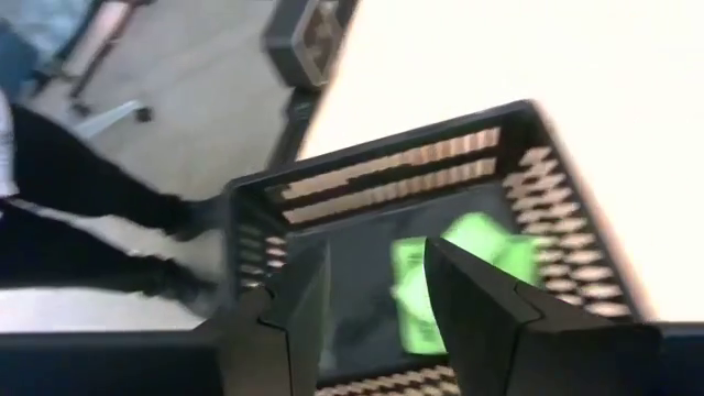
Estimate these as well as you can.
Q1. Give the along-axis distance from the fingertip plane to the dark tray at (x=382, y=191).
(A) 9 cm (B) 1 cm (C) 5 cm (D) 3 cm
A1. (A)

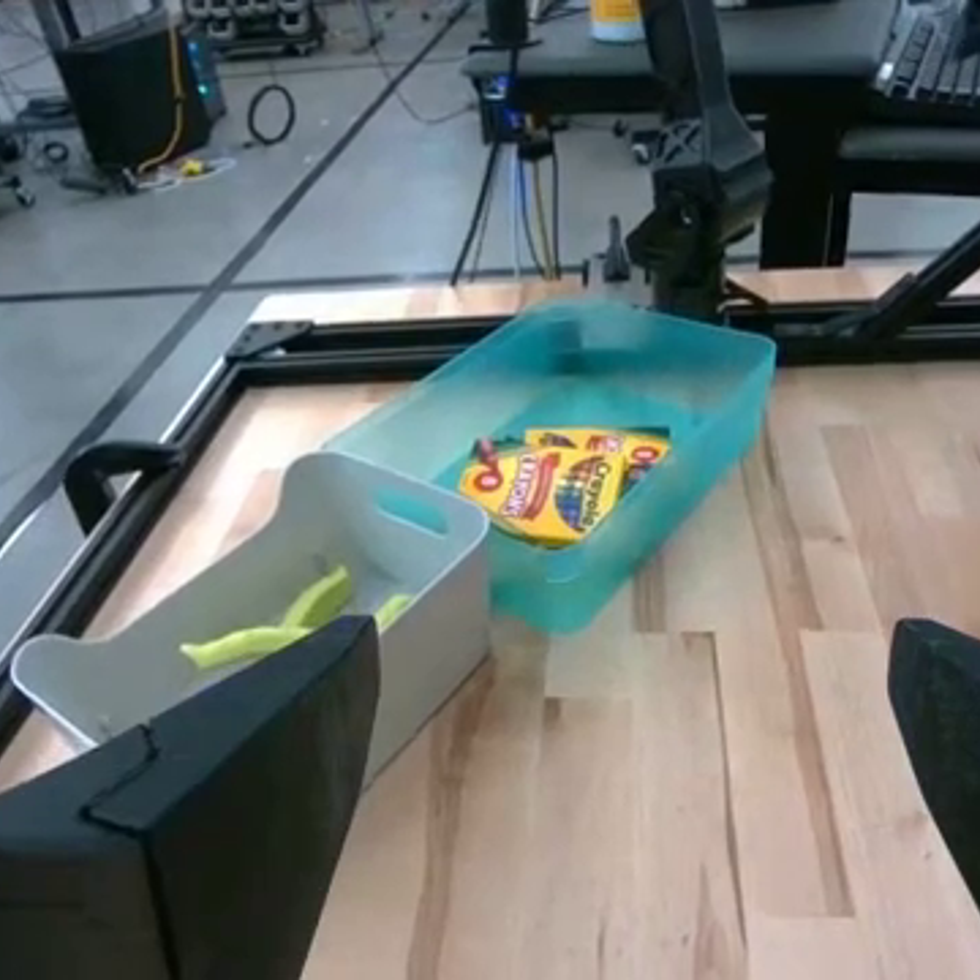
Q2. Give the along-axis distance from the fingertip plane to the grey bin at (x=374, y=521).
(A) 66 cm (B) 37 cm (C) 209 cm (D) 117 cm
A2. (B)

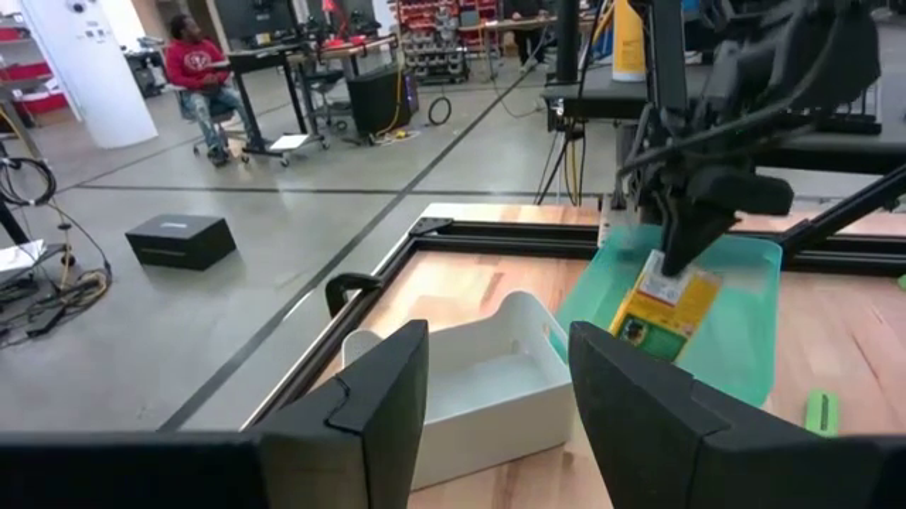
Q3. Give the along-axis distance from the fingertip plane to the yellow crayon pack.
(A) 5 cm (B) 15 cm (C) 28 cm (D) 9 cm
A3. (C)

